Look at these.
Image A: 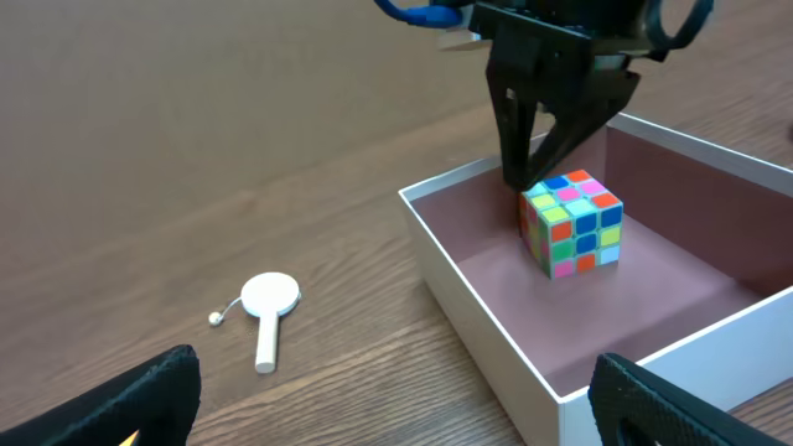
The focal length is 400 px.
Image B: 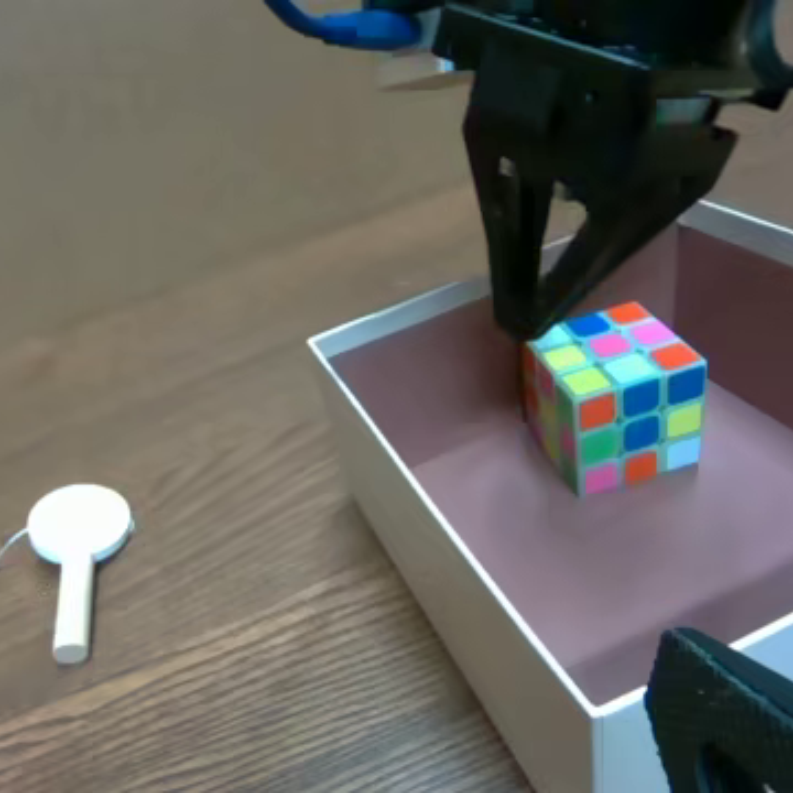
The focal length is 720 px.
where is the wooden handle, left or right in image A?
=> left
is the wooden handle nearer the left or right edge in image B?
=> left
